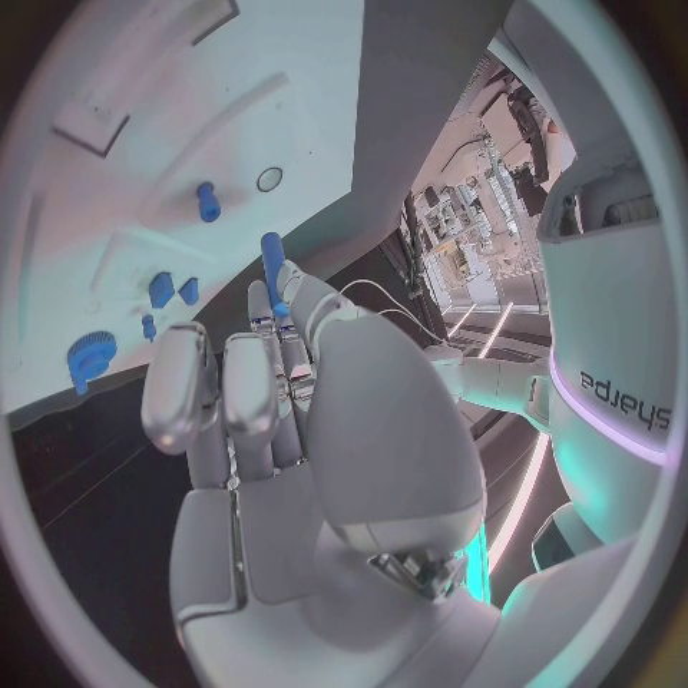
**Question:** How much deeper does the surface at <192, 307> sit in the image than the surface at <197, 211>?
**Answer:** 12.0 cm

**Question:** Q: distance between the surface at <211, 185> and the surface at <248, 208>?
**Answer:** 4.9 cm

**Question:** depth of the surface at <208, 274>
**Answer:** 18.9 cm

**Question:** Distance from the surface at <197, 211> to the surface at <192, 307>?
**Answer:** 16.2 cm

